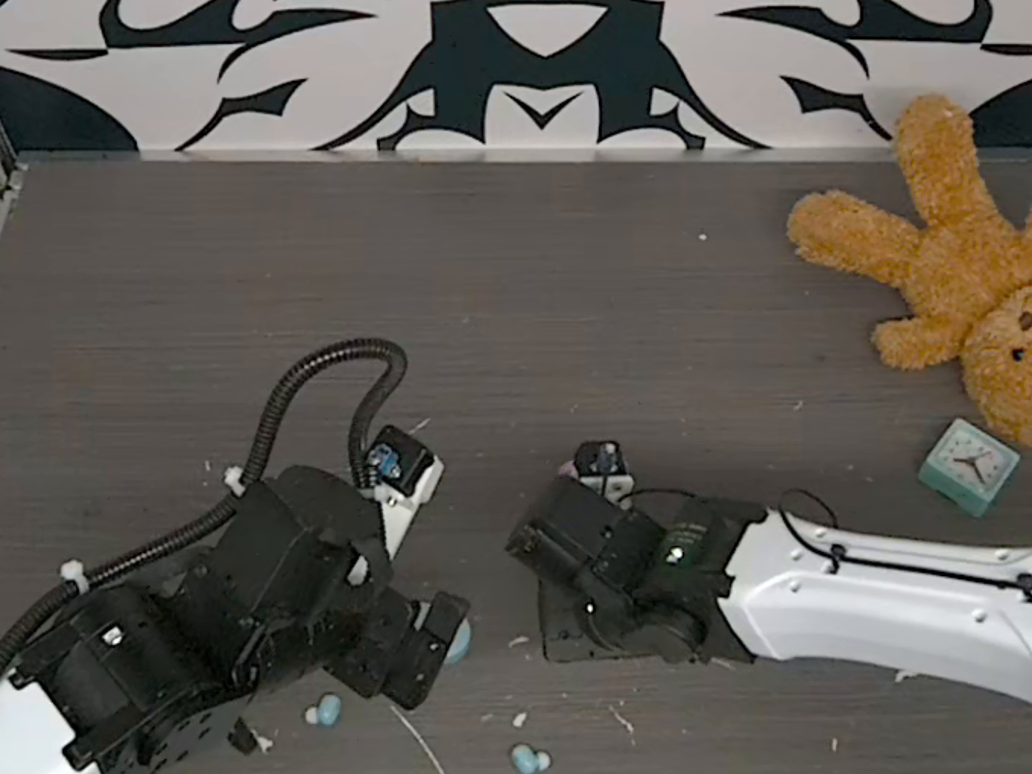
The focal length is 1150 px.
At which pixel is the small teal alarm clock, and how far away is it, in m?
(965, 461), 0.991 m
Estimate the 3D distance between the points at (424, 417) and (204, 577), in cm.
47.7
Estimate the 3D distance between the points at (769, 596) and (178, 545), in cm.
29.7
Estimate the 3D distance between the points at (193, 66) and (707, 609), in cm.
83.2
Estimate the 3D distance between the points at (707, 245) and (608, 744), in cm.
51.2
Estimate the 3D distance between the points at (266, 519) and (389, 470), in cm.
12.0
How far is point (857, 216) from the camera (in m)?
1.095
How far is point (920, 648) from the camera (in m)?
0.539
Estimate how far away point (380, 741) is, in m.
0.856
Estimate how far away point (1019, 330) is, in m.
0.984
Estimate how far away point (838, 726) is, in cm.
86.6
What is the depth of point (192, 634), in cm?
56.6
